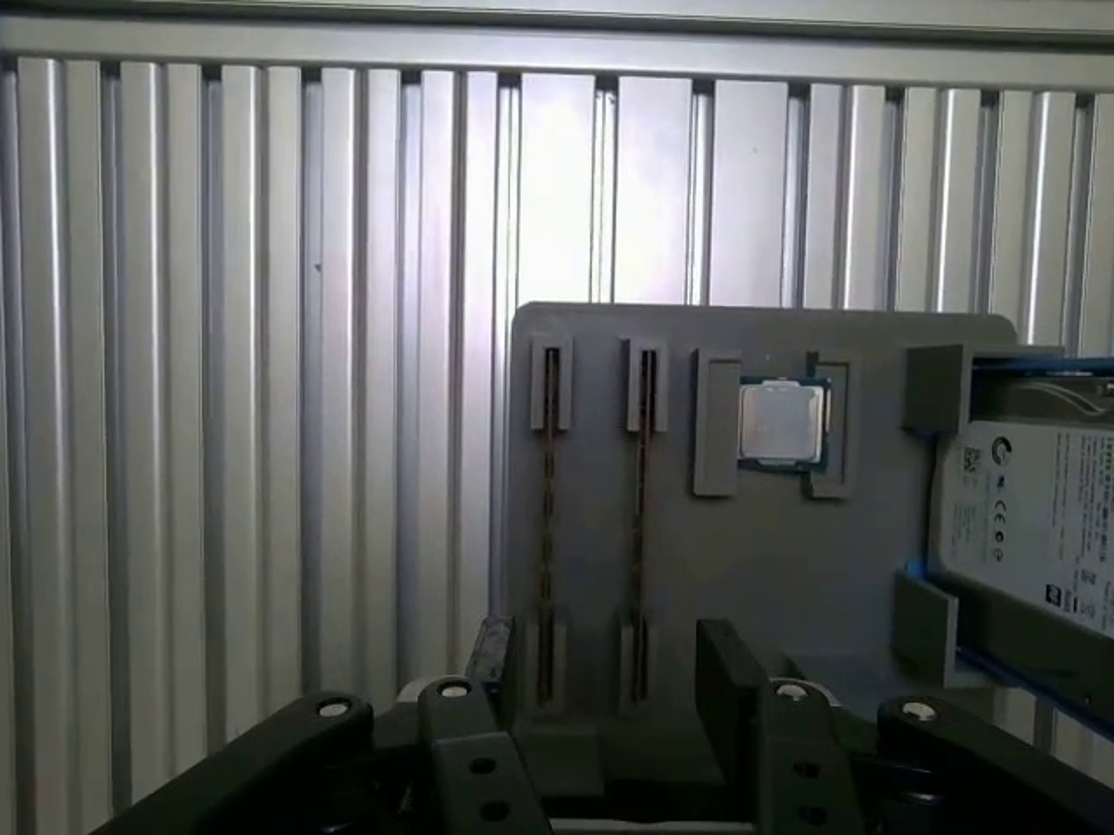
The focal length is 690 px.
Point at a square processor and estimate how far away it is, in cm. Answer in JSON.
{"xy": [784, 413], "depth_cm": 26.8}
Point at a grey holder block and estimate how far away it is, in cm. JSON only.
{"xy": [718, 366], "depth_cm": 26.7}
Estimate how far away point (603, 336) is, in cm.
27.3
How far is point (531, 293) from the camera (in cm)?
27.8
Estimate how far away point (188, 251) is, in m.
0.275
